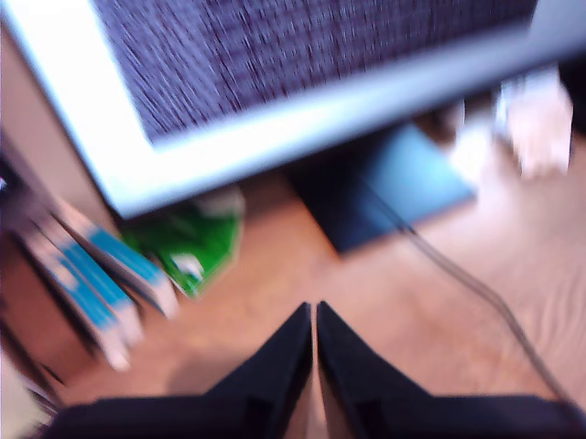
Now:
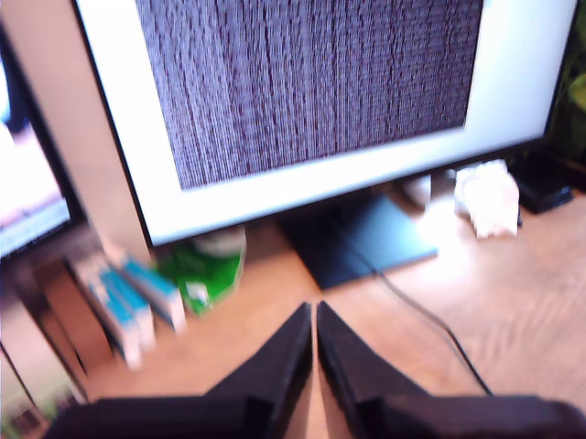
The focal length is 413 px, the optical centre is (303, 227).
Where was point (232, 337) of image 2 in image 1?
[235, 322]
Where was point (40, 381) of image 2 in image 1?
[1, 408]
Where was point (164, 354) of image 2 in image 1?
[155, 347]
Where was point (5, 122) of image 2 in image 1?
out of view
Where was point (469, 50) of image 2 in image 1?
out of view
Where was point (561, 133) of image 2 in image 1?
out of view
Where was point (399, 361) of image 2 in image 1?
[440, 344]
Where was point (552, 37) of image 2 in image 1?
out of view
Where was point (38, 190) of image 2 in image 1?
out of view
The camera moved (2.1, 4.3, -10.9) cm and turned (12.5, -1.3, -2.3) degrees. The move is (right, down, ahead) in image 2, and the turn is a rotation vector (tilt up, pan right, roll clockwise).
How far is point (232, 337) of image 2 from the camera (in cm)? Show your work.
Match in image 1: (235, 322)
Lens distortion: small
Without the rotation = (235, 322) rotated by (-12.5, 1.3, 2.3) degrees = (234, 420)
Parallax in y = 420 - 337 = 83 px
Pixels from centre = 420 - 227 = 193 px
Depth = (focal length × move down - pixels from centre × move ahead) / parallax = (413 × 4.3 - 193 × (-10.9)) / 83 = (1775.9 - (-2103.7)) / 83 = 3879.6 / 83 = 46.7 cm
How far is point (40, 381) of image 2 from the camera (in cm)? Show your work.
Match in image 1: (1, 408)
Lens distortion: small
Without the rotation = (1, 408) rotated by (-12.5, 1.3, 2.3) degrees = (-32, 510)
Parallax in y = 510 - 381 = 129 px
Pixels from centre = 510 - 227 = 283 px
Depth = (focal length × move down - pixels from centre × move ahead) / parallax = (413 × 4.3 - 283 × (-10.9)) / 129 = (1775.9 - (-3084.7)) / 129 = 4860.6 / 129 = 37.7 cm
